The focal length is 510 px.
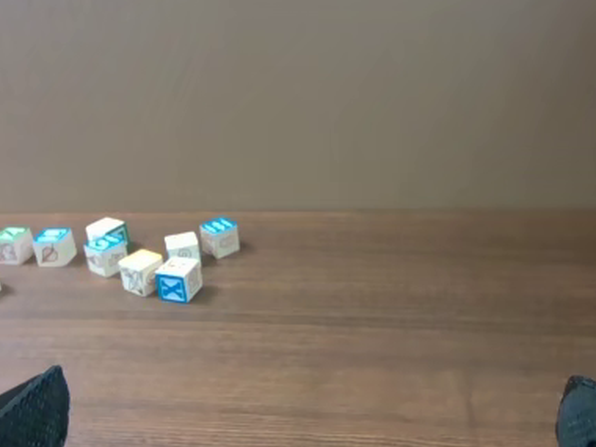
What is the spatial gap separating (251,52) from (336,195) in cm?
19.8

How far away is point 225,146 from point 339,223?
0.167 metres

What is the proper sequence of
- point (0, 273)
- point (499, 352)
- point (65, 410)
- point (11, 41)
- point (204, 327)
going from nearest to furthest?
1. point (65, 410)
2. point (499, 352)
3. point (204, 327)
4. point (0, 273)
5. point (11, 41)

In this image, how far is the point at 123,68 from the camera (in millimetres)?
589

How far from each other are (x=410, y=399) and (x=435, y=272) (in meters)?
0.176

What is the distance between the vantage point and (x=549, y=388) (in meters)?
0.351

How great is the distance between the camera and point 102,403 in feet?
1.178

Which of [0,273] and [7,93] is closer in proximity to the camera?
[0,273]

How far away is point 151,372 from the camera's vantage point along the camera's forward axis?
387 mm

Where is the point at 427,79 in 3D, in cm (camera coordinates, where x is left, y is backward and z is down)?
(-14.6, -56.5, -16.3)

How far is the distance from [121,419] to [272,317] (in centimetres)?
14.6

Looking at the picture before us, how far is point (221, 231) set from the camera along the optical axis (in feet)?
1.757

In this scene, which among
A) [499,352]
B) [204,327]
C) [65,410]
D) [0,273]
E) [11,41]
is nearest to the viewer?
[65,410]

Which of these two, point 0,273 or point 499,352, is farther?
point 0,273

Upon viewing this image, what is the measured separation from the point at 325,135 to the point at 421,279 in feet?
0.706

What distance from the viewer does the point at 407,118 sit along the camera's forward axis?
587 millimetres

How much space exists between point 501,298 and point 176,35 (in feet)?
1.436

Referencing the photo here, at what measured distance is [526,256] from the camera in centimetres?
51.9

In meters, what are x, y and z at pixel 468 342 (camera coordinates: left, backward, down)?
(-0.135, -0.399, 0.094)

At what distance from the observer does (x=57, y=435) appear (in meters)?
0.094

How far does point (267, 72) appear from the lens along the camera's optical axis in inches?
22.74

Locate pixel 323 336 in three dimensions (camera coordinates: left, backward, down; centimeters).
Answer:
(-2.2, -41.6, 9.2)

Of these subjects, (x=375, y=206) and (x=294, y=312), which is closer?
(x=294, y=312)
